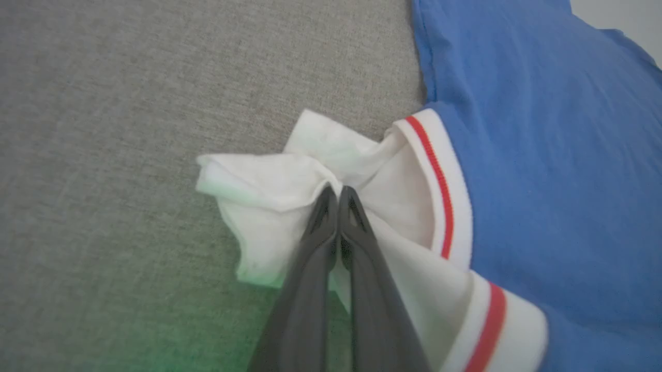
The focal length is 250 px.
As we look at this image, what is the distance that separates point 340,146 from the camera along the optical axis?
0.11 meters

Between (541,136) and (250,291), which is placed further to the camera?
(541,136)

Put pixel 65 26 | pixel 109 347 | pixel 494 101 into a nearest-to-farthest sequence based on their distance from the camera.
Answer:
pixel 109 347, pixel 65 26, pixel 494 101

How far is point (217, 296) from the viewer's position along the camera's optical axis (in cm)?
8.3

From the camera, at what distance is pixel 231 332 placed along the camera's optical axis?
0.08 metres

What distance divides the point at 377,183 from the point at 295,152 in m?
0.04

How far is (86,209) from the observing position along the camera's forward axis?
0.263 ft

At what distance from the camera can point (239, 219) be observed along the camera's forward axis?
8.8cm

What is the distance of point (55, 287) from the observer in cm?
7.2

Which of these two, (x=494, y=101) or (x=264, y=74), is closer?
(x=264, y=74)

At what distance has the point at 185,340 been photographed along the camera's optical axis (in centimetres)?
7.7

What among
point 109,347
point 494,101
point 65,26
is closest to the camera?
point 109,347

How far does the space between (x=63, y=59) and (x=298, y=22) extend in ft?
0.33

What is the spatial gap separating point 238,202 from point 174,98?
0.165 ft

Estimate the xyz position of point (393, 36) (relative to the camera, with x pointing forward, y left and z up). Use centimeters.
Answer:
(14.0, -3.6, 7.8)

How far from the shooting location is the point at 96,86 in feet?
0.30

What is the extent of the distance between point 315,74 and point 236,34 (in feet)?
0.13

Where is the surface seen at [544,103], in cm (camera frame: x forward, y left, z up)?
(14.8, -13.0, 4.4)

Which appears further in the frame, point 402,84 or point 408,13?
point 408,13

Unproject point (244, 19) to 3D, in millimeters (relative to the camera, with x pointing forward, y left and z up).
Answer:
(119, 40, 75)

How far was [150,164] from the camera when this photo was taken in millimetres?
89

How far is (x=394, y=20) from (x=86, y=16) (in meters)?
0.15

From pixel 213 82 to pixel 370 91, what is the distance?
0.230 feet
